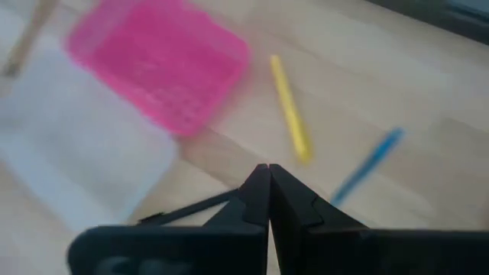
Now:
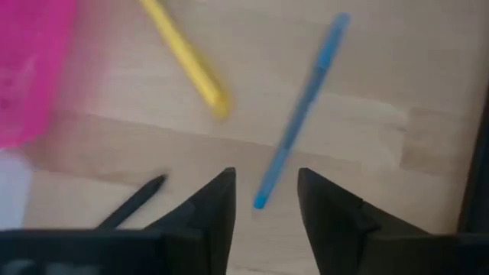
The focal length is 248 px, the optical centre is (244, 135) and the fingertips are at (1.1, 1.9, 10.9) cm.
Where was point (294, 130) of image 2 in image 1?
[346, 189]
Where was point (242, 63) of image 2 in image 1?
[326, 135]
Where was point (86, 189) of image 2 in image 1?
[197, 177]
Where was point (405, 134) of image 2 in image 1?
[426, 220]
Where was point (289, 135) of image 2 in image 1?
[341, 191]
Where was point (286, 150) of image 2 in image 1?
[337, 200]
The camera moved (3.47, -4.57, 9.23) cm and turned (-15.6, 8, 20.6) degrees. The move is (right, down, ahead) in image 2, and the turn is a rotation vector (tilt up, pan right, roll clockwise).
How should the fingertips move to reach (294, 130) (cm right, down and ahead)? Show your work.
Same point in image 1: (346, 189)
Lens distortion: small
Without the rotation = (346, 189) rotated by (15.6, -8, -20.6) degrees = (308, 90)
Shift in y = 90 − 130 = -40 px
Pixels from centre = 90 − 135 = -45 px
Depth = (focal length × move down − pixels from centre × move ahead) / shift = (248 × (-4.57) − (-45) × 9.23) / (-40) = (-1133.36 − (-415.35)) / (-40) = -718.01 / (-40) = 18.0 cm
Right of the camera = (x − centre x) × depth / focal length = (294 − 244) × 18.0 / 248 = 3.6 cm
Down from the camera = (y − centre y) × depth / focal length = (130 − 135) × 18.0 / 248 = -0.4 cm
From the fingertips = (right, down, depth) − fingertips = (3.6, -0.4, 18.0) − (1.1, 1.9, 10.9) = (2.5, -2.3, 7.1) cm
Between the fingers? no
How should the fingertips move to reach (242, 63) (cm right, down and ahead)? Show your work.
Same point in image 1: (326, 135)
Lens distortion: small
Without the rotation = (326, 135) rotated by (15.6, -8, -20.6) degrees = (275, 45)
Shift in x = 275 − 242 = 33 px
Pixels from centre = 275 − 244 = 31 px
Depth = (focal length × move right − pixels from centre × move ahead) / shift = (248 × 3.47 − 31 × 9.23) / 33 = (860.56 − 286.13) / 33 = 574.43 / 33 = 17.4 cm
Right of the camera = (x − centre x) × depth / focal length = (242 − 244) × 17.4 / 248 = -0.1 cm
Down from the camera = (y − centre y) × depth / focal length = (63 − 135) × 17.4 / 248 = -5.1 cm
From the fingertips = (right, down, depth) − fingertips = (-0.1, -5.1, 17.4) − (1.1, 1.9, 10.9) = (-1.2, -7.0, 6.5) cm
Between the fingers? no
